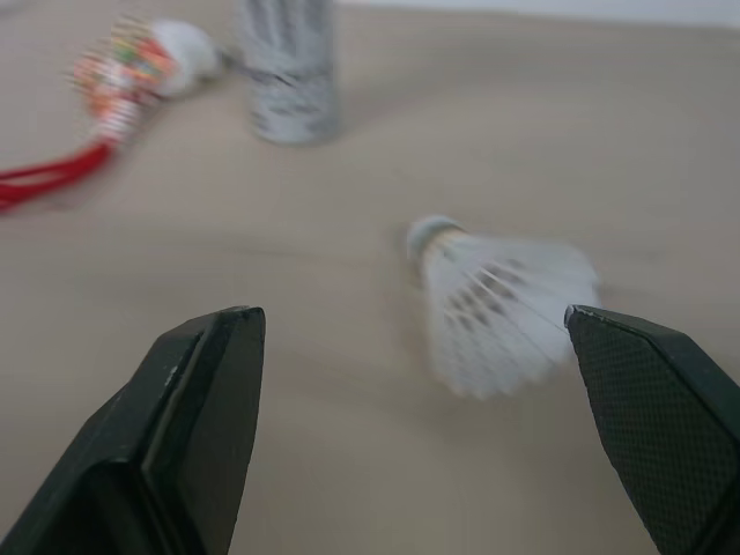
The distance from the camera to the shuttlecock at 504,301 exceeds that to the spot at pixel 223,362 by 10.3 centimetres.
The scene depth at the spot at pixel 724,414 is 6.0 centimetres.
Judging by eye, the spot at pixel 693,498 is 6.3 centimetres from the camera.
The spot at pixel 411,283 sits 20.1 centimetres from the camera.
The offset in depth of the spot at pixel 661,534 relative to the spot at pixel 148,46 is -24.3 centimetres.
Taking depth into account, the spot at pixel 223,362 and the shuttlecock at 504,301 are 12.7 centimetres apart.
